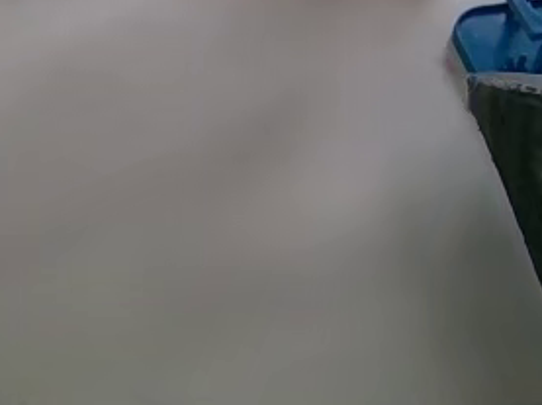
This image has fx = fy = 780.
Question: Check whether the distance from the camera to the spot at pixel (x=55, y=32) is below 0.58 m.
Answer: Yep.

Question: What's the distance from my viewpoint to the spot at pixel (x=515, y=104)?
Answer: 0.096 m.

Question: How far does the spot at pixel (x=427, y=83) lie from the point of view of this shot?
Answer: 0.299 m.

